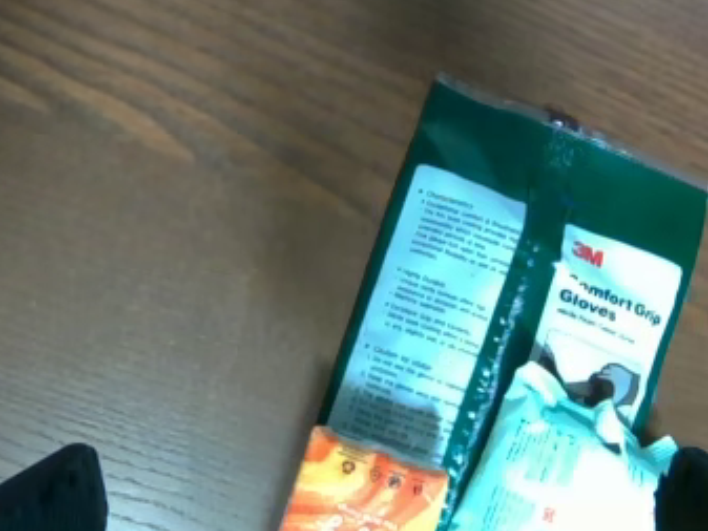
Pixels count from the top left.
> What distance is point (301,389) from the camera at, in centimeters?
27.6 cm
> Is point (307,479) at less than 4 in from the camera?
No
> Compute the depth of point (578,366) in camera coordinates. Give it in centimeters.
28.0 cm
